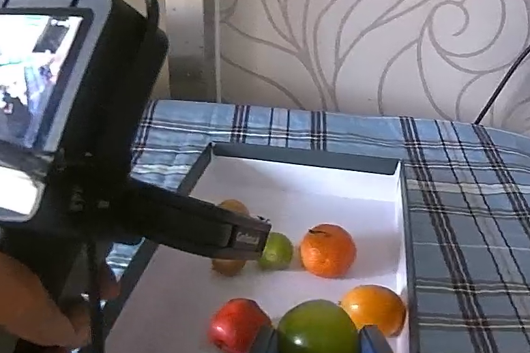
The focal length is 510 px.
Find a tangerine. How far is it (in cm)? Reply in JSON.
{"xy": [327, 250], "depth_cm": 34.0}
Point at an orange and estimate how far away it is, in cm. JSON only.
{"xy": [374, 310], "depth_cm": 29.5}
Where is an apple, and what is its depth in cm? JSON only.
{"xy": [238, 325], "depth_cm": 27.4}
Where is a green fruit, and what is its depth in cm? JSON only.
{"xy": [316, 345], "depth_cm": 13.4}
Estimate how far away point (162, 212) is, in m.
0.17
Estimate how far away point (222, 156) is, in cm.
44.0
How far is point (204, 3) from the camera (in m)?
0.57
